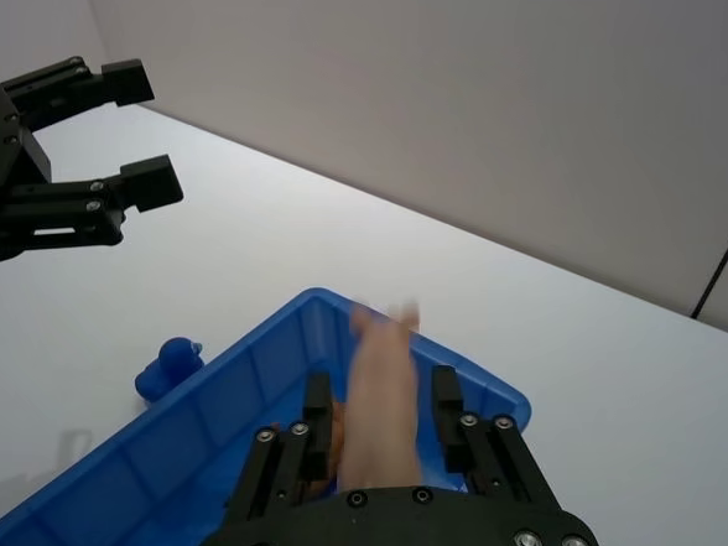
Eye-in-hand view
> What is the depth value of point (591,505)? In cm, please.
The camera is 30.5 centimeters from point (591,505).
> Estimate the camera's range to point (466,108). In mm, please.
It's about 469 millimeters away.
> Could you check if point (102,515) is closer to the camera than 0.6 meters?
yes
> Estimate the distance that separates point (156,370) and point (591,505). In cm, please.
About 31.2 centimeters.
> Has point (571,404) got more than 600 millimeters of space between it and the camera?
no
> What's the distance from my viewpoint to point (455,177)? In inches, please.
I'd estimate 20.4 inches.
